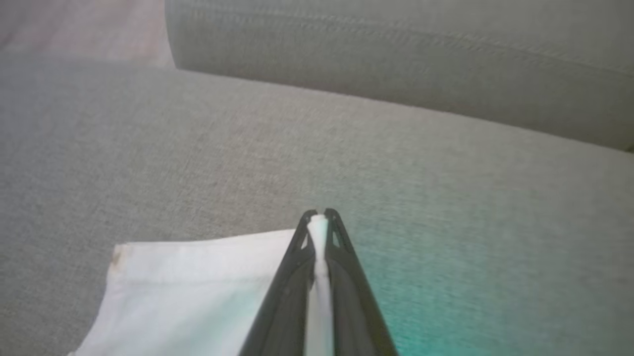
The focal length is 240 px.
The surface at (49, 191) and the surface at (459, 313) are 21.3 cm apart.
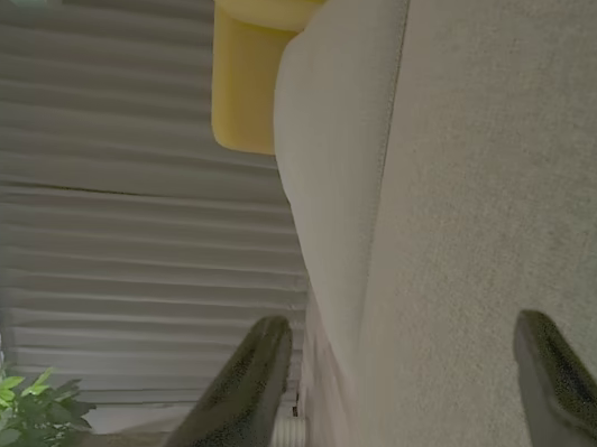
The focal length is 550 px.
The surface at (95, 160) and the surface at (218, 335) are 139.9 cm apart.
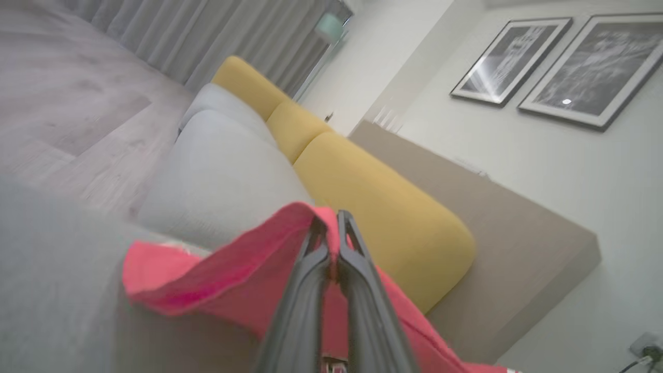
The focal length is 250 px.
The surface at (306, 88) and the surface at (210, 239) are 313.8 cm apart.
